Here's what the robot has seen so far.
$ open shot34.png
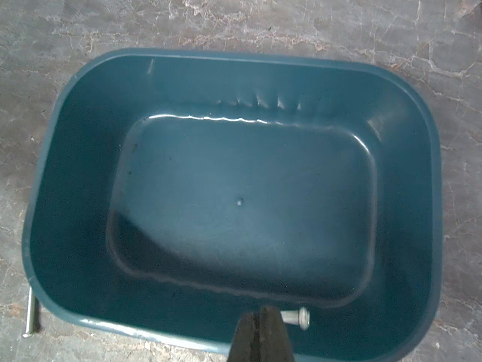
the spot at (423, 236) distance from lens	14 cm.
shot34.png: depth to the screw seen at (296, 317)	18 cm.
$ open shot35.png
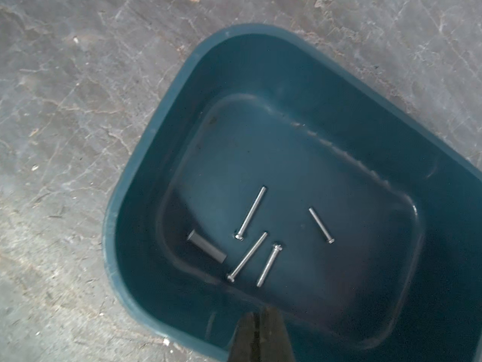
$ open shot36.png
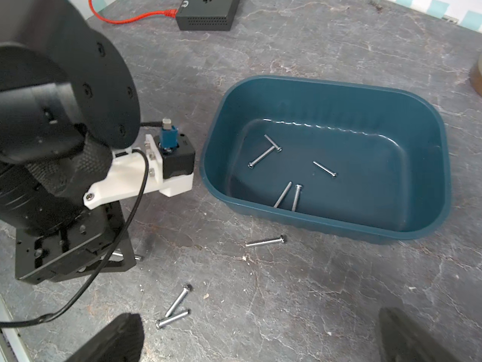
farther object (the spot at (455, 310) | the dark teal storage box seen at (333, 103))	The dark teal storage box seen at (333, 103).
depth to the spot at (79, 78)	13 cm.
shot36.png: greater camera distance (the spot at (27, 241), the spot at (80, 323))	The spot at (80, 323).
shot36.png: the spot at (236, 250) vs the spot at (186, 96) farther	The spot at (186, 96).
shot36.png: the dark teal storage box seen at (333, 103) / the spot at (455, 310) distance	25 cm.
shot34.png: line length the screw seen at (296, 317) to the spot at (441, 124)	19 cm.
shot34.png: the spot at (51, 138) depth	18 cm.
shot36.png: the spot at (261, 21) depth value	48 cm.
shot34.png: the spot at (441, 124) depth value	21 cm.
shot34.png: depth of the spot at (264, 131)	23 cm.
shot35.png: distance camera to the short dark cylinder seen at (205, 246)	19 cm.
